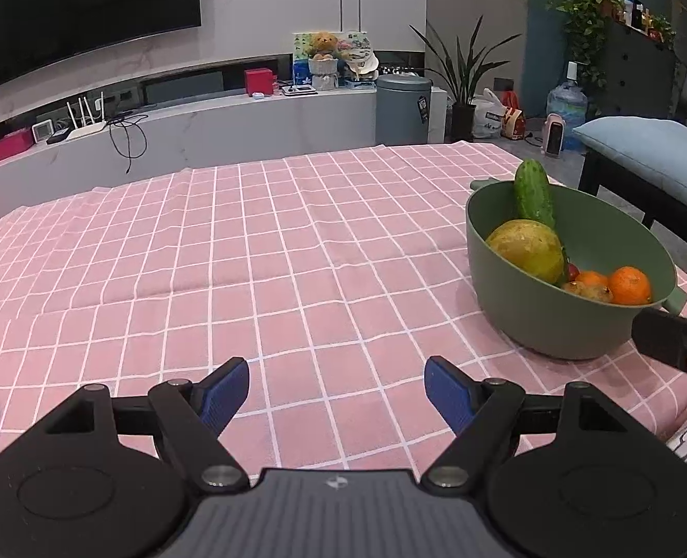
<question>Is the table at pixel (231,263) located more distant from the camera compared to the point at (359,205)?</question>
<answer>no</answer>
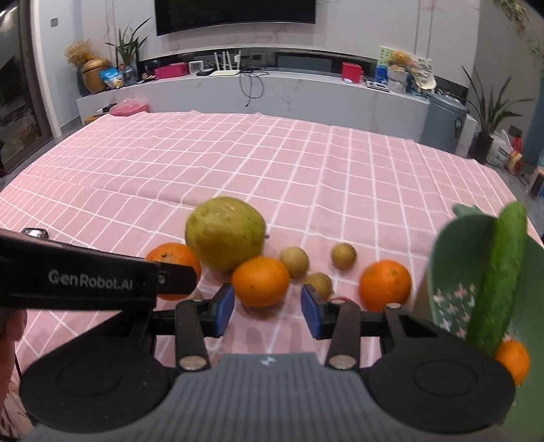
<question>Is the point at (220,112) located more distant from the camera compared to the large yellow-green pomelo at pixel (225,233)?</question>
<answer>yes</answer>
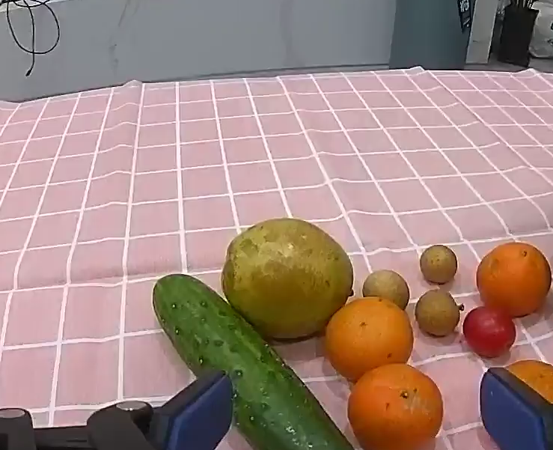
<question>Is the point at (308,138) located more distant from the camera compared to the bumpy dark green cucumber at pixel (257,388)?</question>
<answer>yes</answer>
